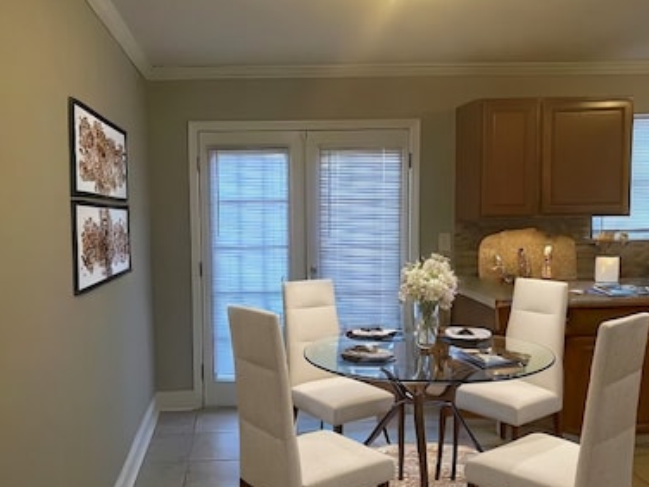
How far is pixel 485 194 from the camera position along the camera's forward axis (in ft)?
12.4

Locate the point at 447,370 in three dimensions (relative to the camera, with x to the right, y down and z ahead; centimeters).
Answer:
(50, 53, 236)

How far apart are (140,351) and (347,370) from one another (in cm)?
163

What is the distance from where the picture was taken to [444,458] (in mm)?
3328

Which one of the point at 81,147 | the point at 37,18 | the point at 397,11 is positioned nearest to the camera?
the point at 37,18

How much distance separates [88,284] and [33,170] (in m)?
0.67

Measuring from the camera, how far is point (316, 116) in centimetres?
390

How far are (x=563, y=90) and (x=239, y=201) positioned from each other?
2.47 m

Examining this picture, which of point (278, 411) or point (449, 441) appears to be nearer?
point (278, 411)

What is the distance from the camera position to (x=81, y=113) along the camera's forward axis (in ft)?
6.88

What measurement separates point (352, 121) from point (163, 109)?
1.38 m

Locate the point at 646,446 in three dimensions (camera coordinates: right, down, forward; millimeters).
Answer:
(1960, 1256, 3698)

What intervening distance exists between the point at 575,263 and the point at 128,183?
3.23 meters

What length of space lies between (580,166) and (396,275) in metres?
1.40

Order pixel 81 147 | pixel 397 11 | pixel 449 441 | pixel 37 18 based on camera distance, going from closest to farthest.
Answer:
1. pixel 37 18
2. pixel 81 147
3. pixel 397 11
4. pixel 449 441

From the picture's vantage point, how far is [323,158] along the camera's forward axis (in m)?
3.94

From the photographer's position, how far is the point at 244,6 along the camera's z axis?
2.61 meters

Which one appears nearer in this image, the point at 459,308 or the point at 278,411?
the point at 278,411

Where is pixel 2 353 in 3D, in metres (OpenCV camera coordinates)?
(-0.89, 0.31, 1.38)

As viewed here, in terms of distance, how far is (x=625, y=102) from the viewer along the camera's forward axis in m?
3.81

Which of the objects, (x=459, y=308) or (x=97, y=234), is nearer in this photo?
(x=97, y=234)

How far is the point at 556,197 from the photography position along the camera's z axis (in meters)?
3.83

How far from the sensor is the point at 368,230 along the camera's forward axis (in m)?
4.06
